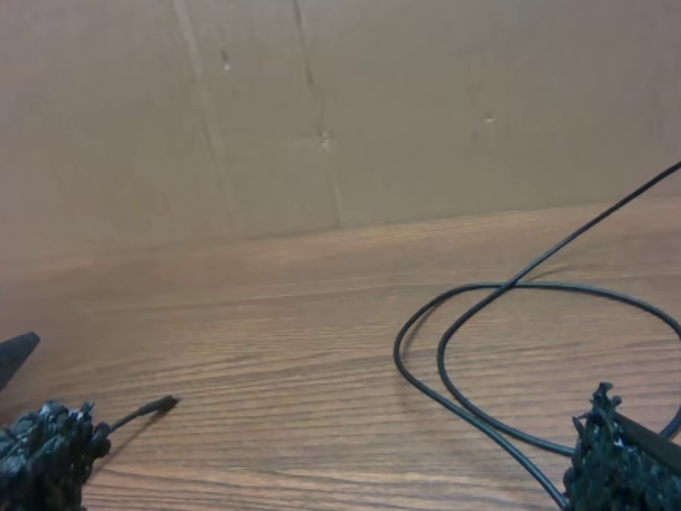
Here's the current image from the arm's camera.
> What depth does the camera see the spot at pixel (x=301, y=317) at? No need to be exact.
About 49 cm
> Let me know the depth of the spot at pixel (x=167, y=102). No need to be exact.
About 63 cm
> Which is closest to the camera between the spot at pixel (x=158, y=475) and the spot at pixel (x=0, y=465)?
The spot at pixel (x=0, y=465)
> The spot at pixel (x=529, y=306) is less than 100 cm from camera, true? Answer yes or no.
Yes
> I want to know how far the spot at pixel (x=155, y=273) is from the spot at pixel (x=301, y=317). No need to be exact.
About 26 cm
